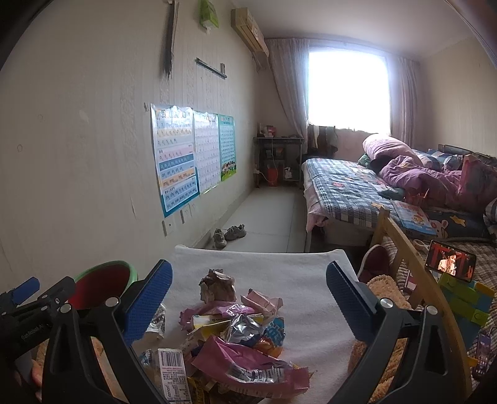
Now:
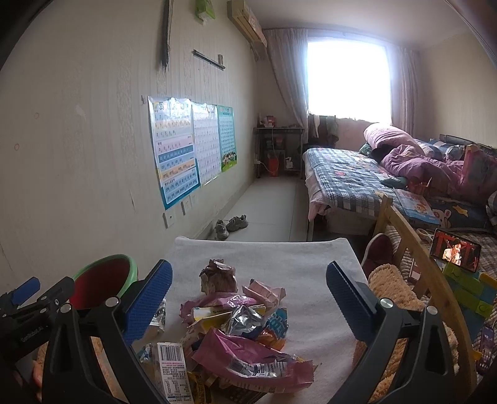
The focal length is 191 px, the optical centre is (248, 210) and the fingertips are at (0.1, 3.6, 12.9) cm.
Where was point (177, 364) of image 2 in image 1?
[177, 369]
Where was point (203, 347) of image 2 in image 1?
[203, 353]
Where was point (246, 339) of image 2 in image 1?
[244, 346]
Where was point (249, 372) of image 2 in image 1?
[248, 378]
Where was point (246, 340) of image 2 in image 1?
[244, 348]
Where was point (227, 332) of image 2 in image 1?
[226, 339]
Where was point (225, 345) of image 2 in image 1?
[224, 351]
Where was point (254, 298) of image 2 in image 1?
[253, 307]
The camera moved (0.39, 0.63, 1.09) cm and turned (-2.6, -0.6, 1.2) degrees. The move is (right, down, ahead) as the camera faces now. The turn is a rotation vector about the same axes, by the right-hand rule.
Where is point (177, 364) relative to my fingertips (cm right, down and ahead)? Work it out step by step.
Match in image 1: (177, 369)
Lens distortion: too large to triangulate
Depth by eye ≈ 17.7 cm
Right of the camera ≈ -9.5 cm
Down from the camera ≈ 20.5 cm
Offset = (right, down, depth) - fingertips = (-9.5, 20.5, 17.7) - (0.1, 3.6, 12.9) = (-9.6, 16.9, 4.8) cm
Is that point where the fingertips would close? no
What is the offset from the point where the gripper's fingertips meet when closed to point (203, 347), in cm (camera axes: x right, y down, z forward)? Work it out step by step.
Match in image 1: (203, 353)
Lens distortion: too large to triangulate
Depth by eye ≈ 20.1 cm
Right of the camera ≈ -6.0 cm
Down from the camera ≈ 18.3 cm
Offset = (right, down, depth) - fingertips = (-6.0, 18.3, 20.1) - (0.1, 3.6, 12.9) = (-6.1, 14.7, 7.2) cm
Is that point where the fingertips would close? no
